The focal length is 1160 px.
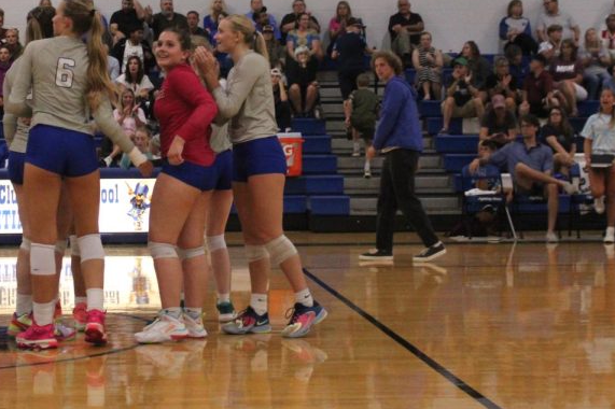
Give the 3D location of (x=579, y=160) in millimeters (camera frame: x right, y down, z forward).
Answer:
(3475, -572, 15157)

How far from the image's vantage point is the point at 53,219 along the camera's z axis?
6.11 m

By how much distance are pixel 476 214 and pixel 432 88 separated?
4.14 m

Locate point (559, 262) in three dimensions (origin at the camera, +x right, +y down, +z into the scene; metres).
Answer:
(2.44, 0.55, 11.57)

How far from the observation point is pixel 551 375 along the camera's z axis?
5.80 m

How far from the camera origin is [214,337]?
683cm

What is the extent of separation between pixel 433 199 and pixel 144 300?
8.32 meters

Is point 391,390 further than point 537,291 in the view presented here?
No

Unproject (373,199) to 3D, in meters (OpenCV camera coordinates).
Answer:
(0.88, -0.07, 15.77)

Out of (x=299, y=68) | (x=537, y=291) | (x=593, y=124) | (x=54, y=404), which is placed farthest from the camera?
(x=299, y=68)

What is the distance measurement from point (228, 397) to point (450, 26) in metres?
15.5

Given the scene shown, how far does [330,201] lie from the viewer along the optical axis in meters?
15.3

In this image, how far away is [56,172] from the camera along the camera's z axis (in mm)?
6049

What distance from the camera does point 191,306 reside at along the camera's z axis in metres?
6.66

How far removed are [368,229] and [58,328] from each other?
8.89 metres

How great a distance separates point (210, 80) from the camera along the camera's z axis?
6493 mm

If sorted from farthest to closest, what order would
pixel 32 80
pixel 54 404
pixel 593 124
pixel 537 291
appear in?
pixel 593 124 > pixel 537 291 > pixel 32 80 > pixel 54 404

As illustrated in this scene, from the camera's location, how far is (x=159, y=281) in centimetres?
640

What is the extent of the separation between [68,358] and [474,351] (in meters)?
2.19

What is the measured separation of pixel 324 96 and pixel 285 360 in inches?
512

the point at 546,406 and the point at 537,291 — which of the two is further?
the point at 537,291

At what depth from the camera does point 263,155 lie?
6.56m

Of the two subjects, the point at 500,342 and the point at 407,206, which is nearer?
the point at 500,342
